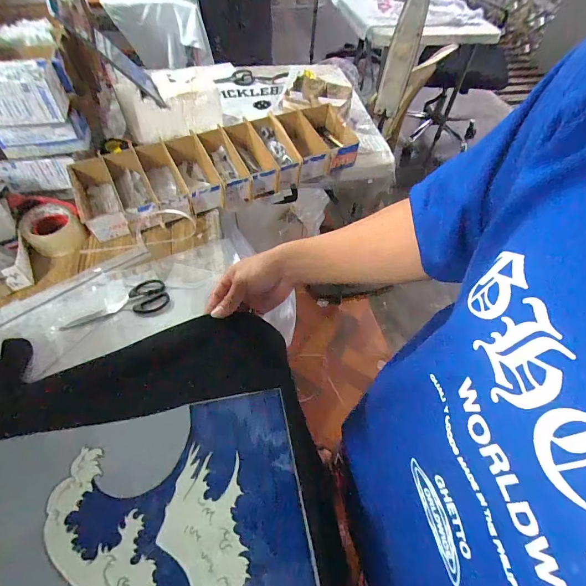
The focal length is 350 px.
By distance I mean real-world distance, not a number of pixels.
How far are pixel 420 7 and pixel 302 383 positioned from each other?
1.21 m

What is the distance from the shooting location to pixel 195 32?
1259 millimetres

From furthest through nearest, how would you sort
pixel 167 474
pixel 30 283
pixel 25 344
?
pixel 30 283, pixel 25 344, pixel 167 474

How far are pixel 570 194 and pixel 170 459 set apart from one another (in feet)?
1.37

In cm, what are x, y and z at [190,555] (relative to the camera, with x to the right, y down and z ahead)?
(-10.0, 25.5, 34.1)

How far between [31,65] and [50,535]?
2.441 feet

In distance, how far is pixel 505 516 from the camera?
0.20 meters

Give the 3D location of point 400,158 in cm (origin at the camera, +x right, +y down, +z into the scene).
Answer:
(79.8, -100.0, 261.0)

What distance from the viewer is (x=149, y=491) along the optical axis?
36.9cm

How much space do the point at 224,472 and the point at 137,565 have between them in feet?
0.36

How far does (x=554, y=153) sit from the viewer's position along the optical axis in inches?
7.17

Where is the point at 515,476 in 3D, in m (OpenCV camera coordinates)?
(0.122, 0.101, 0.193)

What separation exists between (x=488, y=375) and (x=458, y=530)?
0.12 meters

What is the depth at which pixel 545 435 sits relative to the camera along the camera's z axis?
0.558 feet

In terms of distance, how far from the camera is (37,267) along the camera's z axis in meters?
0.68

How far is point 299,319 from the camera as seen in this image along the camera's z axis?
4.878ft

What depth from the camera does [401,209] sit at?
0.40m

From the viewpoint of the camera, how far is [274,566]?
339mm

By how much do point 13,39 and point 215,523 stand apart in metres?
0.89

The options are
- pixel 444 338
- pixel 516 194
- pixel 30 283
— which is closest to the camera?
pixel 516 194

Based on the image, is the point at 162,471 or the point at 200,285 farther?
the point at 200,285

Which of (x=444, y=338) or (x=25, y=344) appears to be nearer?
(x=444, y=338)

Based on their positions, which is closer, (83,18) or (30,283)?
(30,283)
